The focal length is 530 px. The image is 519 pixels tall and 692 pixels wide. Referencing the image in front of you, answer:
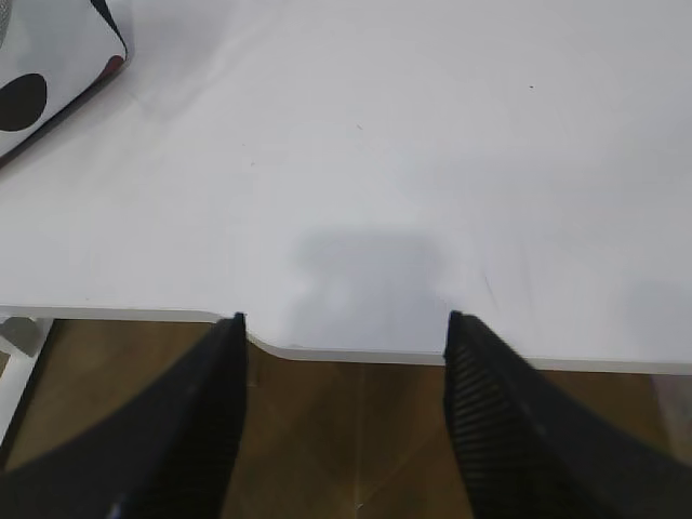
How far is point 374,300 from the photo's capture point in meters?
0.352

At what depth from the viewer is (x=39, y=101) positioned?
43.1cm

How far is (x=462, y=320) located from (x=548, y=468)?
0.157ft

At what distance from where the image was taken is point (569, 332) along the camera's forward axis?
13.08 inches

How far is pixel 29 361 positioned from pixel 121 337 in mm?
197

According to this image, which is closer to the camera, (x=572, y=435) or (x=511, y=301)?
(x=572, y=435)

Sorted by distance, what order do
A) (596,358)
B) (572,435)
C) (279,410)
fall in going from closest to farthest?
(572,435), (596,358), (279,410)

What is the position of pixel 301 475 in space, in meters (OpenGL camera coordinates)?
(-0.095, -0.474, -1.076)

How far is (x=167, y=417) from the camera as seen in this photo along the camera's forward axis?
0.079 metres

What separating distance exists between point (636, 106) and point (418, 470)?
0.855 m

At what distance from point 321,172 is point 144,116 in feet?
0.566

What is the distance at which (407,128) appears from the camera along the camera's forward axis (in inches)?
17.41

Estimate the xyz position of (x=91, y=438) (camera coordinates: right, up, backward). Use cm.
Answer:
(-3.5, -2.7, -7.4)

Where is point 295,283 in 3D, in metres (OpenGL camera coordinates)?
(-0.036, -0.030, -0.362)

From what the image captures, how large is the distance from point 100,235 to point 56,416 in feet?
3.112

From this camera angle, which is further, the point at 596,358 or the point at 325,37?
the point at 325,37

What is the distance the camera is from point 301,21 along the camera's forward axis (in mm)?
535

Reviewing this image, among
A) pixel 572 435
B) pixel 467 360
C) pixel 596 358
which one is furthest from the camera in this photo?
pixel 596 358

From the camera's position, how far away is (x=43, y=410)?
1152 millimetres

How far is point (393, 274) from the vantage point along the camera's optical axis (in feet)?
1.189

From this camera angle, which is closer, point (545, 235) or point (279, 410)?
point (545, 235)

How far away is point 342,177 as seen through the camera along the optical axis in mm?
415

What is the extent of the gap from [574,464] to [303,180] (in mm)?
362
